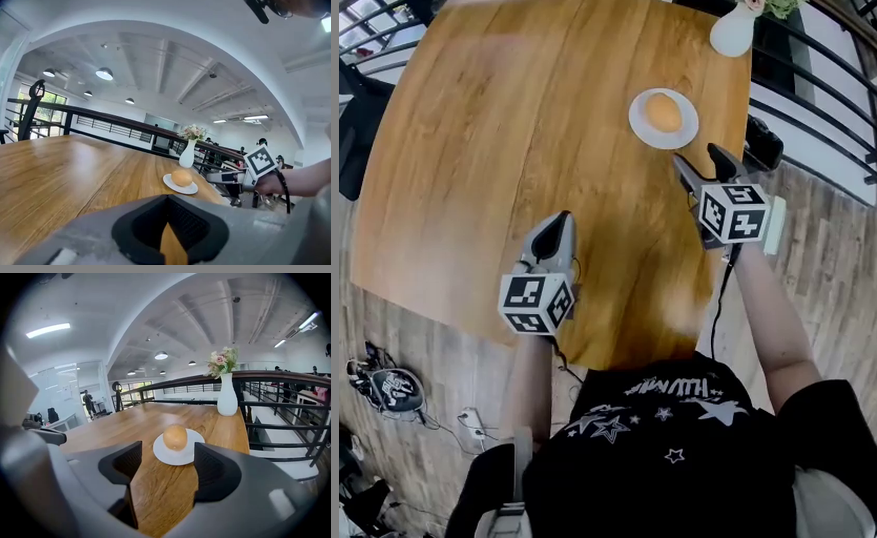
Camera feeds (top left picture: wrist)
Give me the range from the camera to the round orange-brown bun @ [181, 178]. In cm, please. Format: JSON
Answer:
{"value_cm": 34.0}
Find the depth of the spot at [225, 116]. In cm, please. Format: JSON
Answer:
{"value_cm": 506.6}
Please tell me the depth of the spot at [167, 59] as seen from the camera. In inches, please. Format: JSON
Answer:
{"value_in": 120.8}
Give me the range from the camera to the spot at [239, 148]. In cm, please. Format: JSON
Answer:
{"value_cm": 434.9}
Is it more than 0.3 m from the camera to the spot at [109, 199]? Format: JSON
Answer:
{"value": false}
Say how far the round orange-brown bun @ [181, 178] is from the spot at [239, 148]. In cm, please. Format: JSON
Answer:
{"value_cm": 558.1}
